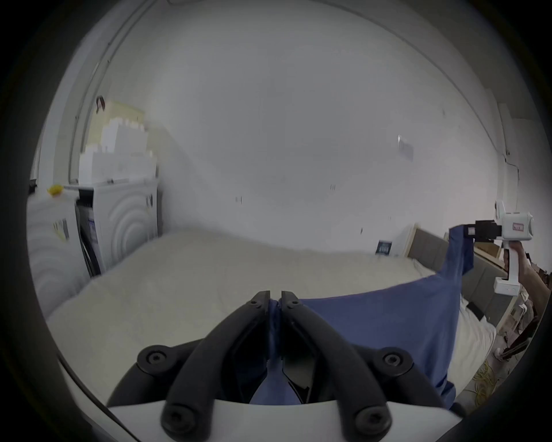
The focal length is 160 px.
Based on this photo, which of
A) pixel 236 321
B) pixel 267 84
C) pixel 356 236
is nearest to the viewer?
pixel 236 321

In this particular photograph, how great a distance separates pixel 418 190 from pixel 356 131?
2.827 feet

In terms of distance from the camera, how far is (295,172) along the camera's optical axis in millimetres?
1094

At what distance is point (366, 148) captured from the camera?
1.065 metres

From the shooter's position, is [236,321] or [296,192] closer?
[236,321]

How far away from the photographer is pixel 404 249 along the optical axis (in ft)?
4.200

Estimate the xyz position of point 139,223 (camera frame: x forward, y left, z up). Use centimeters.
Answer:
(78.2, 84.6, -1.4)

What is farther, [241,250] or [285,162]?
[285,162]

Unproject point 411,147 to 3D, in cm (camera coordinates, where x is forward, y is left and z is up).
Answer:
(106.2, -124.5, 68.3)

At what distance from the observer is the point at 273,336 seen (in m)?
0.085

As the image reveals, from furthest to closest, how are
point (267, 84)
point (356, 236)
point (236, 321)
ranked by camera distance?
point (356, 236) → point (267, 84) → point (236, 321)

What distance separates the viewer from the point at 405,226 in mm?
1249

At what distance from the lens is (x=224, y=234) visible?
1.121m

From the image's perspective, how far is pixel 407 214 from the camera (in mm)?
1220

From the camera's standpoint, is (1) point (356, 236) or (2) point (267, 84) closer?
(2) point (267, 84)

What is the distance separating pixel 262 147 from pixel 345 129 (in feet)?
2.071

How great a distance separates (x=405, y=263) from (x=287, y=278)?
106.5cm

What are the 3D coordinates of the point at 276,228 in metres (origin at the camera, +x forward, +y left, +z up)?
(1.180, -0.003, -0.054)

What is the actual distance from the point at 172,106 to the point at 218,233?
109.2 cm

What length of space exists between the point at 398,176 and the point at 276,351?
156.8cm

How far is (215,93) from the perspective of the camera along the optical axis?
905 mm

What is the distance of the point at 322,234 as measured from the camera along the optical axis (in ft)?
3.974

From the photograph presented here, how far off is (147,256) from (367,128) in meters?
1.660
